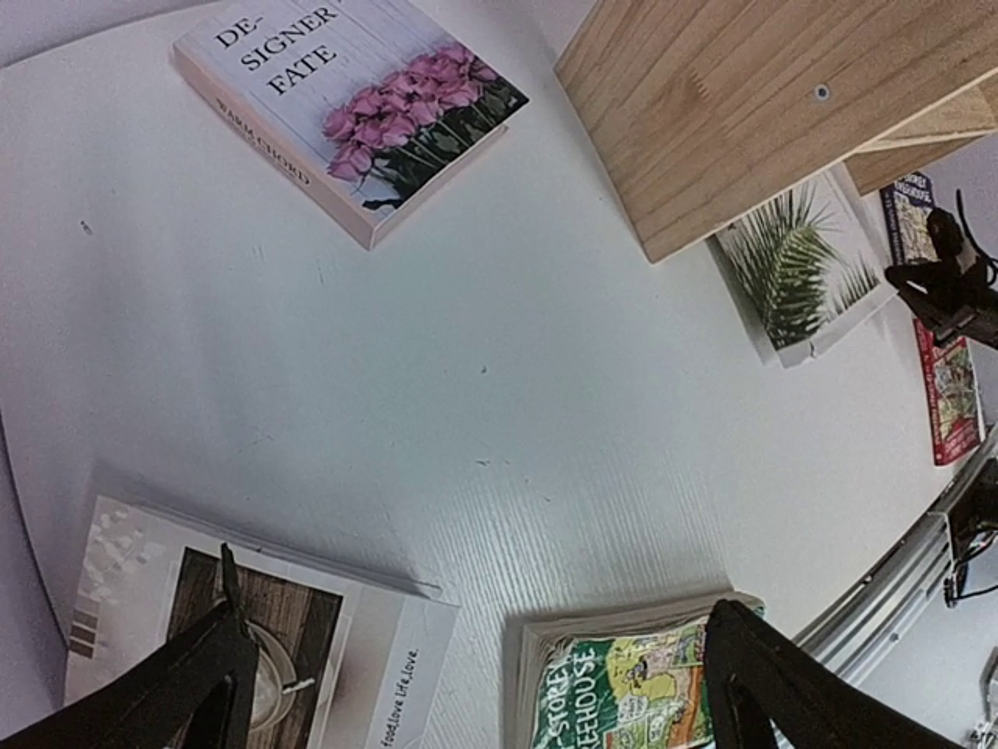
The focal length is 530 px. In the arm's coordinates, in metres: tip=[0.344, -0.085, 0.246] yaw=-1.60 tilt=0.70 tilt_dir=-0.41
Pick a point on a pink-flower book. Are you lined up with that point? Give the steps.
Pink-flower book: pixel (362, 100)
Spot straight below the gripper: (370, 521)
Offset right in the image ≈ -0.026 m
Offset up in the image ≈ 0.270 m
Image right, in the arm's axes = (cos(yaw), sin(yaw)) = (cos(-1.60), sin(-1.60)) = (-0.029, -1.000)
Image up, in the arm's axes = (-sin(yaw), cos(yaw)) = (1.000, -0.029)
Move = offset right · image right + offset up · image up = -0.026 · (-0.029, -1.000) + 0.270 · (1.000, -0.029) = (0.271, 0.018) m
New position = tip + move = (0.344, -0.085) + (0.271, 0.018) = (0.615, -0.067) m
Length of the move = √(0.271² + 0.018²) = 0.272 m
Lined up (within 0.02 m)? 0.272 ≥ 0.02, so no
